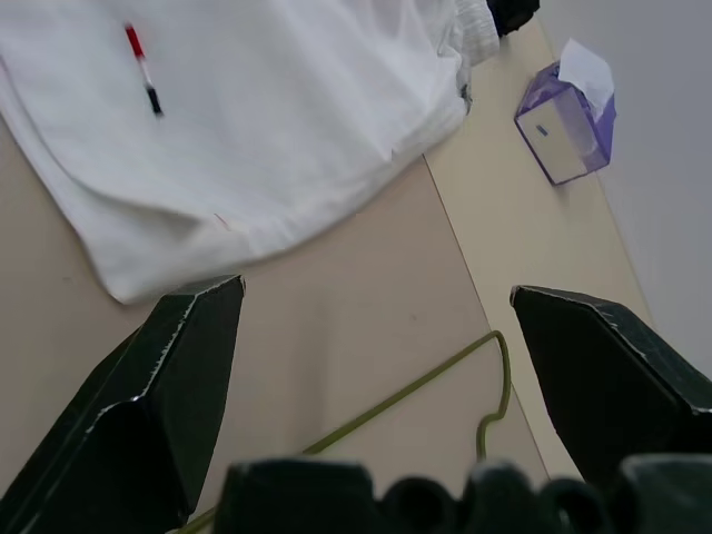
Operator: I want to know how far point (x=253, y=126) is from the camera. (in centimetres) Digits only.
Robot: 21.0
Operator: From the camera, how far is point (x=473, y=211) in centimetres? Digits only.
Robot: 34.4
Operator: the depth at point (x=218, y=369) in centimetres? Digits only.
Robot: 8.2
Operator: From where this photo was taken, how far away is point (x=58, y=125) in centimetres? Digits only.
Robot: 15.1
